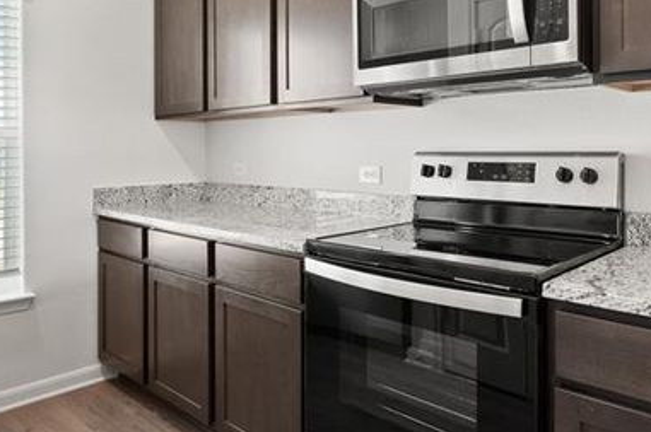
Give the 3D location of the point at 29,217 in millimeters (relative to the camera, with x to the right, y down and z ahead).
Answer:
(-1413, -14, 3090)

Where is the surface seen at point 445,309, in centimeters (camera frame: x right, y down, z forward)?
(32, 23, 162)

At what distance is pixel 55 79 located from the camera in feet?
10.1

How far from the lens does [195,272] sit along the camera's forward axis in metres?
2.58

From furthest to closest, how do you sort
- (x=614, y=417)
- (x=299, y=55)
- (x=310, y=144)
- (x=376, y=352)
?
(x=310, y=144) > (x=299, y=55) > (x=376, y=352) > (x=614, y=417)

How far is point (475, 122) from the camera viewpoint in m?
2.27

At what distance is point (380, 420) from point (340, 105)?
1202 millimetres

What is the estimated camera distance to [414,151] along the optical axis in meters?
2.51

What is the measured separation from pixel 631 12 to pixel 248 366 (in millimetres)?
1734

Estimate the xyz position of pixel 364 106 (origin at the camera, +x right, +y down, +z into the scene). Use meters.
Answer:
(0.17, -0.47, 2.55)

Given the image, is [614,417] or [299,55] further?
[299,55]

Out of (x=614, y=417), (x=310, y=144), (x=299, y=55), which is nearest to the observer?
(x=614, y=417)

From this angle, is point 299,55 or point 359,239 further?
point 299,55

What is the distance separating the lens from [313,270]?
198 cm

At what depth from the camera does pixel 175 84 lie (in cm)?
328

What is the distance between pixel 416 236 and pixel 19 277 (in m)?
2.08

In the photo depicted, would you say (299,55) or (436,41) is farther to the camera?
(299,55)

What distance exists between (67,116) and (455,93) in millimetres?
2008

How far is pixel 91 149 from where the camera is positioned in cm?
326

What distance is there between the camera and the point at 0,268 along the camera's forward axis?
3070 millimetres

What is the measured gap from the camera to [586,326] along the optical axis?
1.35m

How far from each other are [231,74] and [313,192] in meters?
0.68

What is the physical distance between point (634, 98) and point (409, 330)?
1.01m
